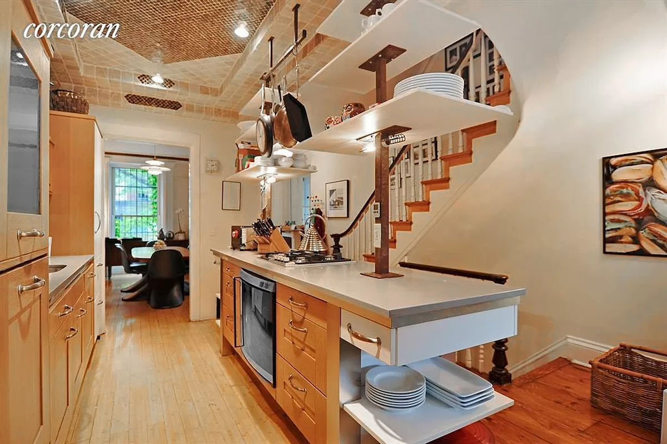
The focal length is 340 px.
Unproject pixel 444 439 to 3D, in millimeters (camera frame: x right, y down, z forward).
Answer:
(477, 939, 1472)

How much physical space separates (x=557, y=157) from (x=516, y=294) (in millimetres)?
2183

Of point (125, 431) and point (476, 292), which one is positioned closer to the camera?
point (476, 292)

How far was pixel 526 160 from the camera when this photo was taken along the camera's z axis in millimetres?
3041

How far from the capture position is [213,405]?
7.69 ft

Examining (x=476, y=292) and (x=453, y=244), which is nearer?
(x=476, y=292)

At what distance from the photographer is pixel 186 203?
8883 millimetres

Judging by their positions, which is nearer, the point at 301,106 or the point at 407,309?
the point at 407,309

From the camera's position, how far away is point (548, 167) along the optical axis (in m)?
3.09

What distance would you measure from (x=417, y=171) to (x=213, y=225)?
273cm

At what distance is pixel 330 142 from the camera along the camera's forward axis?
2.02 m

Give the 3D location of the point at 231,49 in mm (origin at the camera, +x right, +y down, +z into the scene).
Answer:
(-924, -1569, 3100)

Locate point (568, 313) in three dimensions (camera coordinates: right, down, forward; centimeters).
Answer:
(213, 83, 309)

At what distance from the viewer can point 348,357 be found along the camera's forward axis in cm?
144

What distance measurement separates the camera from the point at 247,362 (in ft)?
8.45

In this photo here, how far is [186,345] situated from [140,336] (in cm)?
66

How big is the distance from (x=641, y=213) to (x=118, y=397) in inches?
163

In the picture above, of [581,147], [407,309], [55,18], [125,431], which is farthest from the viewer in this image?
[581,147]

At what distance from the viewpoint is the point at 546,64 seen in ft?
7.45

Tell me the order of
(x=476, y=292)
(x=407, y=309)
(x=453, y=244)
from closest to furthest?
(x=407, y=309)
(x=476, y=292)
(x=453, y=244)

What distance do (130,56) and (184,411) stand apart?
3.11 m

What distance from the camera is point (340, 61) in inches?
71.2

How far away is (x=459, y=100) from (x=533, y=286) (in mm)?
2652
